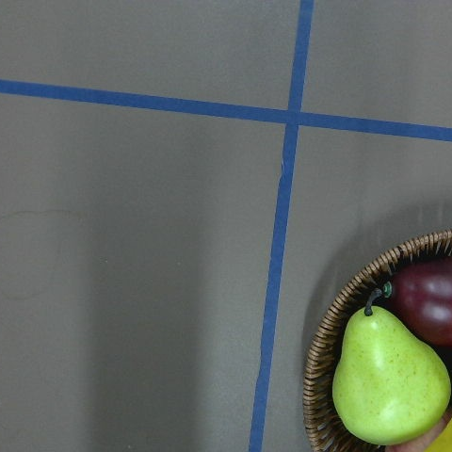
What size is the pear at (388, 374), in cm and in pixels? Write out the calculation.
Real size ≈ 7.4 cm
Edges: (345, 425), (420, 339)
Apparent size = √((420 - 345)² + (425 - 339)²) = 114 px
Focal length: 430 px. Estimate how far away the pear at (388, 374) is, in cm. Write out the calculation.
Depth = focal length · real size / apparent size = 430 · 7.4 / 114 = 27.9 cm
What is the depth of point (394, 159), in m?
0.333
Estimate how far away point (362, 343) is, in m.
0.272
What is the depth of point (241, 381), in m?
0.343
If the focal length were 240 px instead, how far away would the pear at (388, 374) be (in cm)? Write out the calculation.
Depth = focal length · real size / apparent size = 240 · 7.4 / 114 = 15.6 cm
